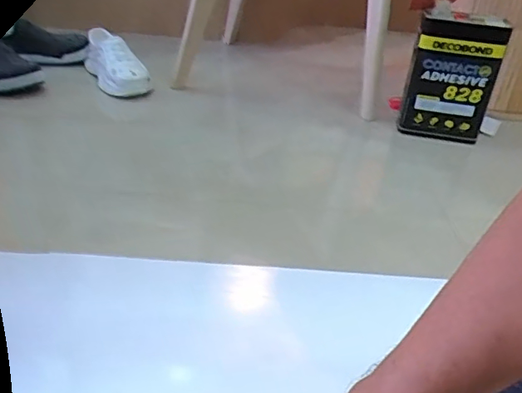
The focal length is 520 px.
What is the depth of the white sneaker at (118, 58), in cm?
118.3
